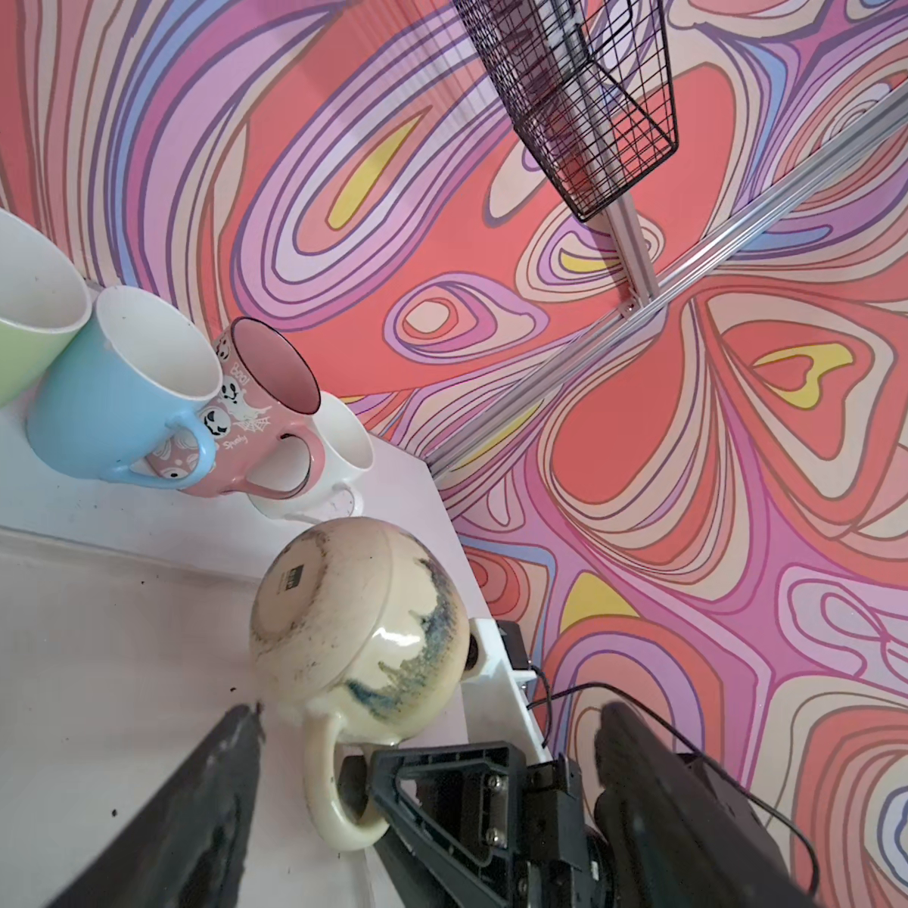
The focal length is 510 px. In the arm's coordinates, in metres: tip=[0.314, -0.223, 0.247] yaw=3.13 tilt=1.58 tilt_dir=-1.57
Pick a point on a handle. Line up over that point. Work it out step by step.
Handle: pixel (351, 834)
Spot straight below the gripper: below the image
Offset right in the image ≈ 0.089 m
Offset up in the image ≈ 0.062 m
Image right, in the arm's axes = (cos(yaw), sin(yaw)) = (cos(3.13), sin(3.13)) = (-1.000, 0.012)
Image up, in the arm's axes = (-sin(yaw), cos(yaw)) = (-0.012, -1.000)
Move = offset right × image right + offset up × image up = 0.089 × (-1.000, 0.012) + 0.062 × (-0.012, -1.000) = (-0.090, -0.061) m
New position = tip + move = (0.314, -0.223) + (-0.090, -0.061) = (0.224, -0.284) m
Distance to move = √((-0.090)² + (-0.061)²) = 0.109 m
Lined up already (within 0.02 m)? 0.109 ≥ 0.02, so no
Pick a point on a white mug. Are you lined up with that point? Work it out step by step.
White mug: pixel (351, 433)
Spot straight below the gripper: below the image
Offset right in the image ≈ 0.046 m
Offset up in the image ≈ 0.386 m
Image right, in the arm's axes = (cos(yaw), sin(yaw)) = (cos(3.13), sin(3.13)) = (-1.000, 0.012)
Image up, in the arm's axes = (-sin(yaw), cos(yaw)) = (-0.012, -1.000)
Move = offset right × image right + offset up × image up = 0.046 × (-1.000, 0.012) + 0.386 × (-0.012, -1.000) = (-0.051, -0.385) m
New position = tip + move = (0.314, -0.223) + (-0.051, -0.385) = (0.263, -0.608) m
Distance to move = √((-0.051)² + (-0.385)²) = 0.388 m
Lined up (within 0.02 m)? 0.388 ≥ 0.02, so no
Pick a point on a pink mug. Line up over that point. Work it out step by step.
Pink mug: pixel (265, 402)
Spot straight below the gripper: below the image
Offset right in the image ≈ -0.037 m
Offset up in the image ≈ 0.276 m
Image right, in the arm's axes = (cos(yaw), sin(yaw)) = (cos(3.13), sin(3.13)) = (-1.000, 0.012)
Image up, in the arm's axes = (-sin(yaw), cos(yaw)) = (-0.012, -1.000)
Move = offset right × image right + offset up × image up = -0.037 × (-1.000, 0.012) + 0.276 × (-0.012, -1.000) = (0.034, -0.276) m
New position = tip + move = (0.314, -0.223) + (0.034, -0.276) = (0.348, -0.499) m
Distance to move = √(0.034² + (-0.276)²) = 0.278 m
Lined up already (within 0.02 m)? 0.278 ≥ 0.02, so no
